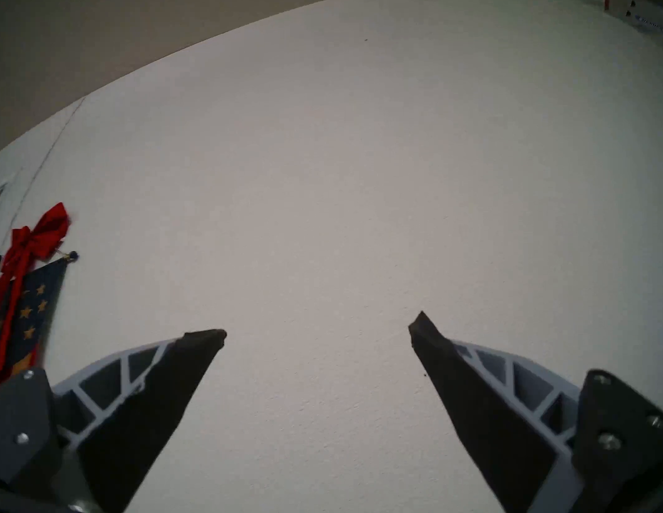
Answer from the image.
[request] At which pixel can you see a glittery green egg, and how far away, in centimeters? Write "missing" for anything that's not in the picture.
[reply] missing
